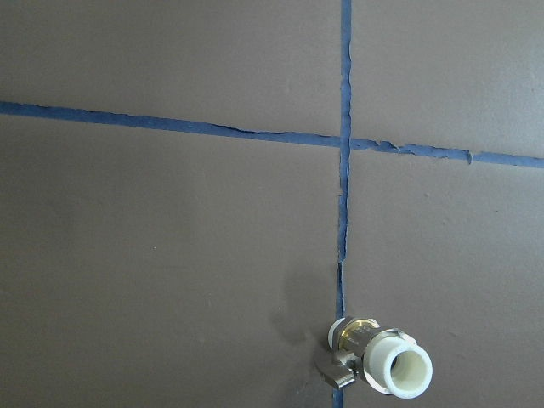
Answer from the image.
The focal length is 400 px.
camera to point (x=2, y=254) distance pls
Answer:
11 in, roughly.
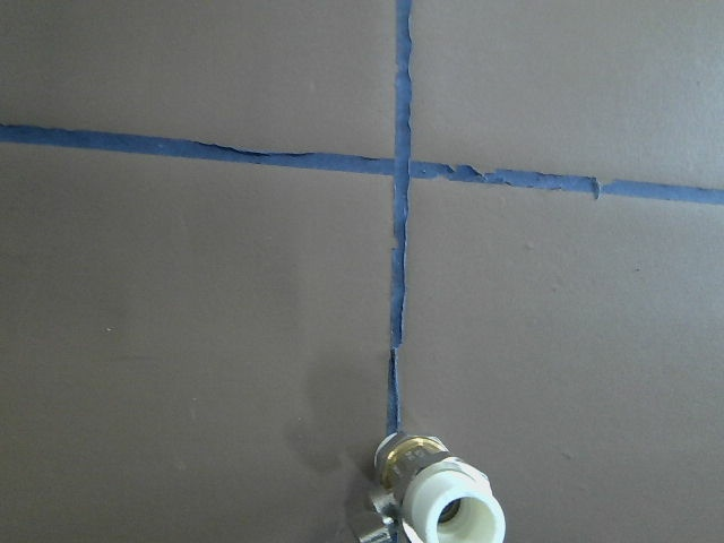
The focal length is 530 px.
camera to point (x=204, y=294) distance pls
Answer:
11 in, roughly.
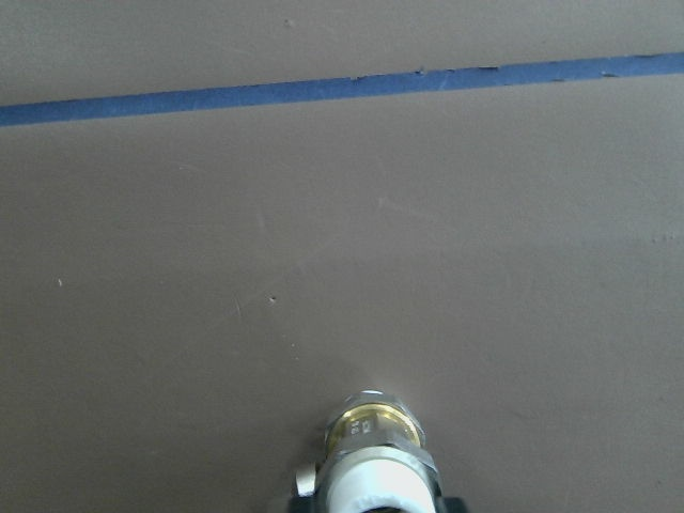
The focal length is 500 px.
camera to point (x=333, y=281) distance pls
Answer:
9 in, roughly.
